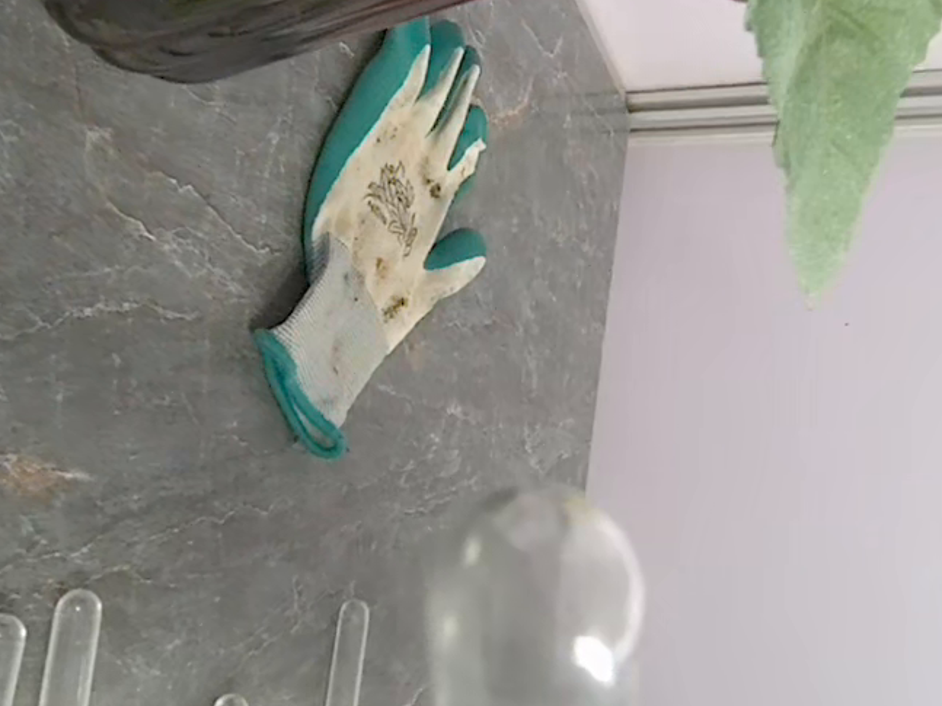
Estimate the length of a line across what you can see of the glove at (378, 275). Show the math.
Real span ≈ 20.7 cm
Opposite edges: (316, 454), (461, 36)
Span in pixels = √((461 − 316)² + (454 − 36)²) = 442 px
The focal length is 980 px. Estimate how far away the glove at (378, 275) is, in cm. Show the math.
Distance from the camera = focal length × real span / span in pixels = 980 × 20.7 / 442 = 45.9 cm
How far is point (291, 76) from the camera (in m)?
0.407
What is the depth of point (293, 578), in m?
0.415
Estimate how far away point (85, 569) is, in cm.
31.2
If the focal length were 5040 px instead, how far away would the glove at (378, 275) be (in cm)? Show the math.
Distance from the camera = focal length × real span / span in pixels = 5040 × 20.7 / 442 = 236.0 cm
